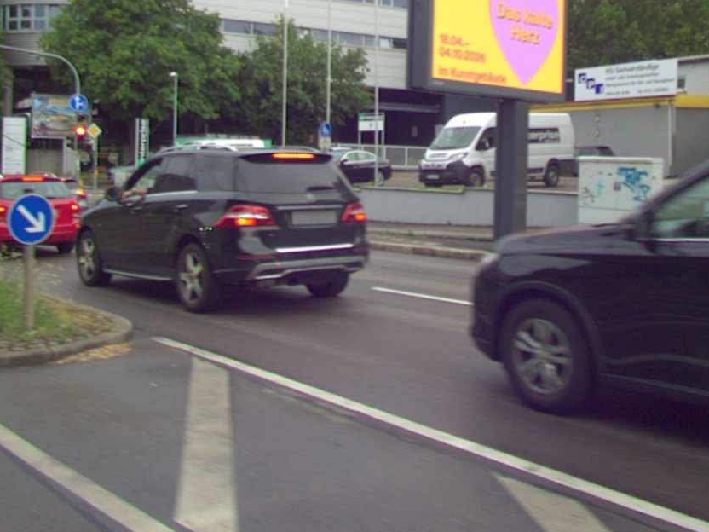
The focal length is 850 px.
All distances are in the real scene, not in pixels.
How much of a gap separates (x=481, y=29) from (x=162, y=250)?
9.51 meters

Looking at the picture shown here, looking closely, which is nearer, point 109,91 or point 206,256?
point 206,256

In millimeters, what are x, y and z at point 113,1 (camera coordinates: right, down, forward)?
(-15629, -16730, 54588)

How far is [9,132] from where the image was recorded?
190 feet

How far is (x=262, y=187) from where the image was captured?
28.5 ft

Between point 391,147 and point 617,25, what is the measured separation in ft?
70.6

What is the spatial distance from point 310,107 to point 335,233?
51.7m

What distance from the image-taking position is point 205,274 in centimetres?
888

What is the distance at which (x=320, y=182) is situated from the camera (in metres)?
9.06

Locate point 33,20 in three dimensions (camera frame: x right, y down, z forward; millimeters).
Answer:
(-22917, -17102, 60351)

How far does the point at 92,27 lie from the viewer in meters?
56.6

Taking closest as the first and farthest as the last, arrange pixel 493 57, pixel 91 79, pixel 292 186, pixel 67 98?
1. pixel 292 186
2. pixel 493 57
3. pixel 67 98
4. pixel 91 79

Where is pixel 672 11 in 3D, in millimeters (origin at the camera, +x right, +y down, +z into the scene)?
(23289, -18006, 59595)

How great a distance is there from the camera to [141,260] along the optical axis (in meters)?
10.1

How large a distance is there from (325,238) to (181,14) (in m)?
54.0

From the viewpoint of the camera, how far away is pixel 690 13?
60.4 meters

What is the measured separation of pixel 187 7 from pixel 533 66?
4639cm

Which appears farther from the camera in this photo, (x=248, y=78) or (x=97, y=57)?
(x=248, y=78)

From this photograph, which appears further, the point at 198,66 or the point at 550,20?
the point at 198,66

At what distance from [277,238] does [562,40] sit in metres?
11.8

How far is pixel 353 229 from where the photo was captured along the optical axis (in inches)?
367

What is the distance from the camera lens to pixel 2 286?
8.63 metres

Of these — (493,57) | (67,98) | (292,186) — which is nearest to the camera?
(292,186)
